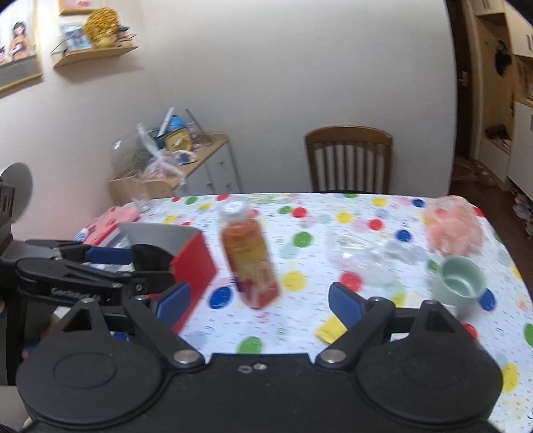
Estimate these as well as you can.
(1) To guard the green mug at (458, 284) against a sideways collision with the orange juice bottle at (243, 241), on which side of the green mug at (458, 284) should a bumper go, left or right?
Solution: left
(2) When the orange juice bottle at (243, 241) is pulled away from the green mug at (458, 284), which side of the orange juice bottle at (243, 241) goes first, right or left?
Solution: left
